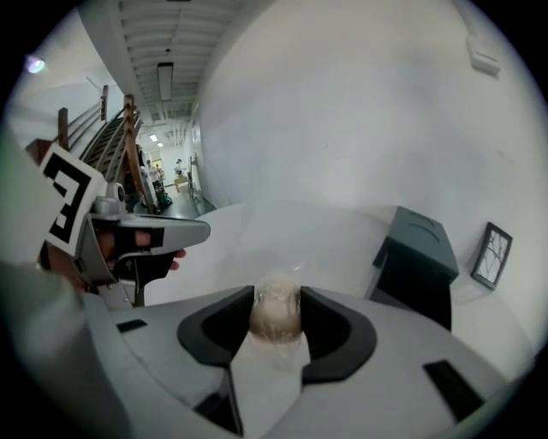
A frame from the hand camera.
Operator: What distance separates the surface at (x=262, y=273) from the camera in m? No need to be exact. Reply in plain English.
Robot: Around 0.22 metres.
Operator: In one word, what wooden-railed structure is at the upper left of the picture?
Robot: Stairs
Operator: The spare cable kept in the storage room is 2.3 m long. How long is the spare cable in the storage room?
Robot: The spare cable is 2.3 m long.
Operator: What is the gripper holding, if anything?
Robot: A pale beige, rounded object
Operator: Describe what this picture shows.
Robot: A wide-angle view shows a gripper with black fingers around a pale rounded object near a white surface, with a dark box to the right and a hand holding another gripper device to the left, in front of a white wall and a long hallway.
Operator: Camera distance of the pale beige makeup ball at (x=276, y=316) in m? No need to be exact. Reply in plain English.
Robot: I'd estimate 0.08 metres.
